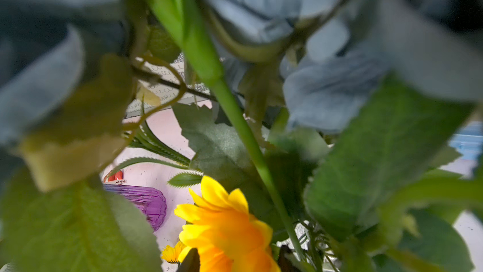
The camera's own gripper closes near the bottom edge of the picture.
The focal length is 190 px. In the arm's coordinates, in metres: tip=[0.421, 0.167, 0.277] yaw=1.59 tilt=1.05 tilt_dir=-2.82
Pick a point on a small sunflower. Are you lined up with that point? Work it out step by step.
Small sunflower: at (170, 252)
Going straight down, the gripper lands at: (237, 257)
Error right in the picture ≈ -0.275 m
Error up in the picture ≈ 0.016 m
Picture right, in the arm's axes = (cos(yaw), sin(yaw)) = (cos(1.59), sin(1.59)) = (-0.019, 1.000)
Picture up, in the arm's axes = (-sin(yaw), cos(yaw)) = (-1.000, -0.019)
Move = error right · picture right + error up · picture up = -0.275 · (-0.019, 1.000) + 0.016 · (-1.000, -0.019) = (-0.011, -0.275) m
Goal = tip + move = (0.421, 0.167) + (-0.011, -0.275) = (0.410, -0.108) m
Length of the move = √((-0.011)² + (-0.275)²) = 0.275 m
Lined up (within 0.02 m)? 0.275 ≥ 0.02, so no
